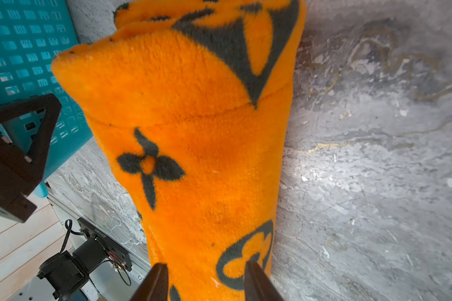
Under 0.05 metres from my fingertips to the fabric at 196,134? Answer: no
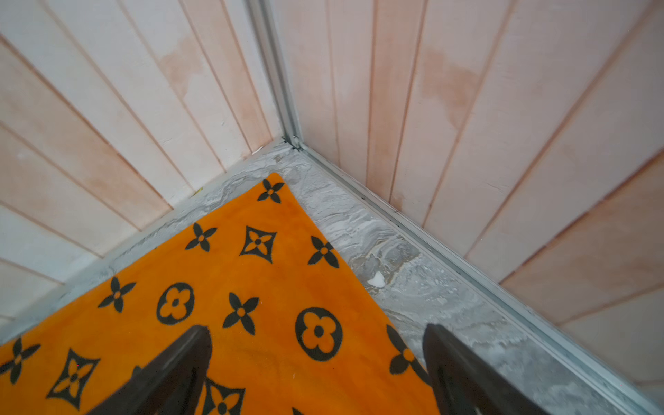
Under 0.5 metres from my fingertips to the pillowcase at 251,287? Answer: yes
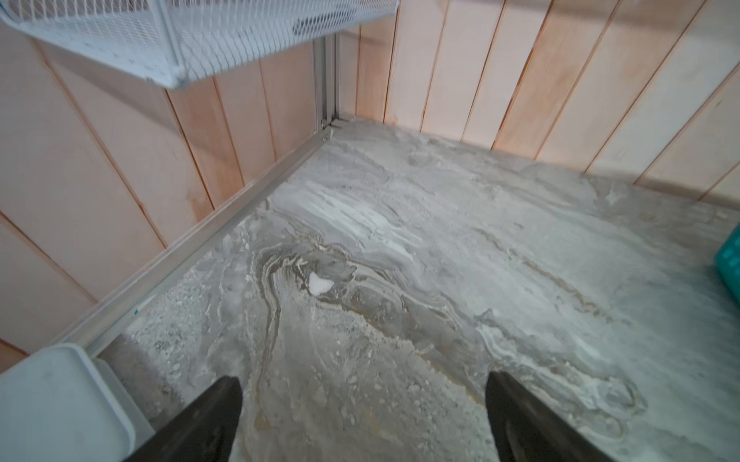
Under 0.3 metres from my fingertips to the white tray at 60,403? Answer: yes
